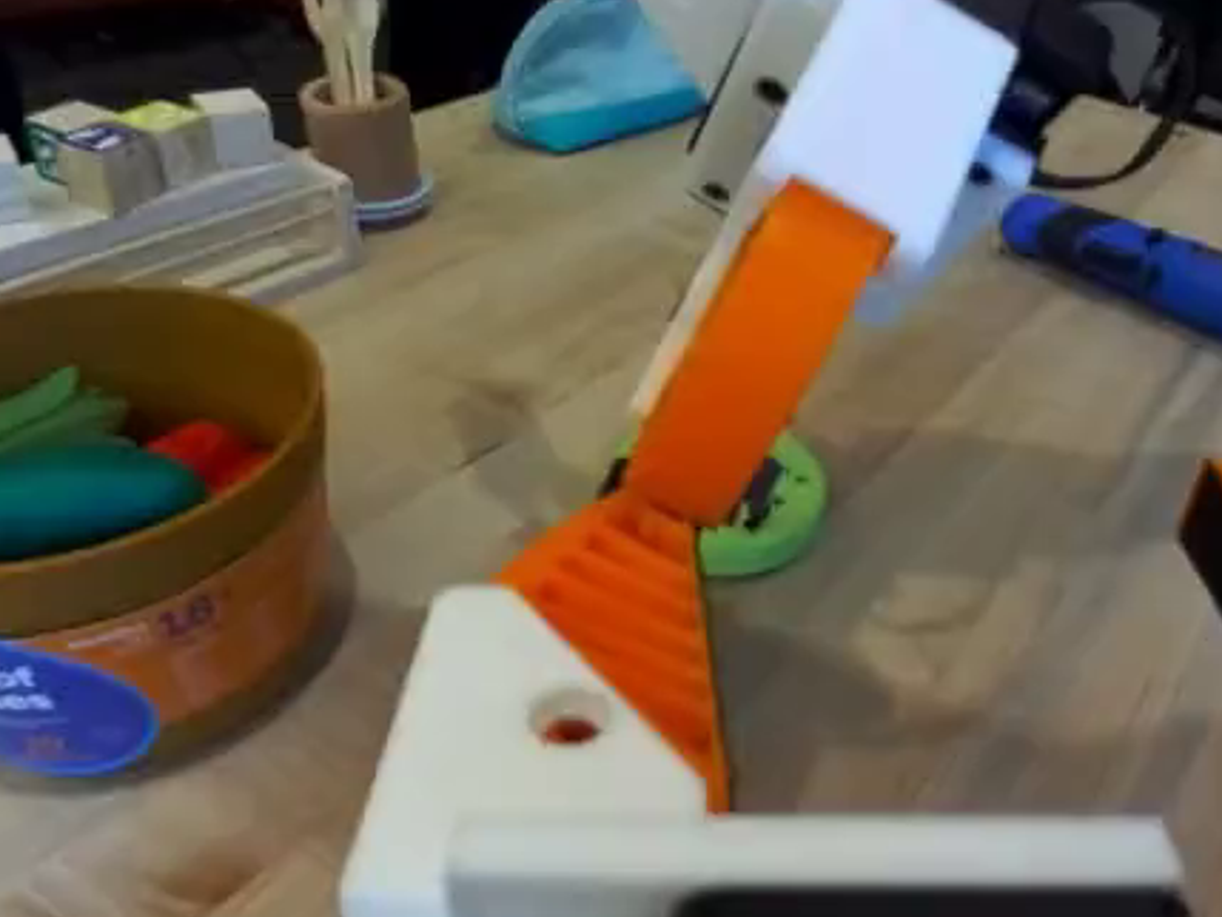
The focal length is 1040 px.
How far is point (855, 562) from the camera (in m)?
0.418
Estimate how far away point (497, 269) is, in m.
0.577
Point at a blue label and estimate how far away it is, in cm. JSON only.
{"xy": [38, 707], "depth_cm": 27.5}
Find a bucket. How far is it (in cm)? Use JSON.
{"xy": [89, 659], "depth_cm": 26.7}
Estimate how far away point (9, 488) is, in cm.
26.3
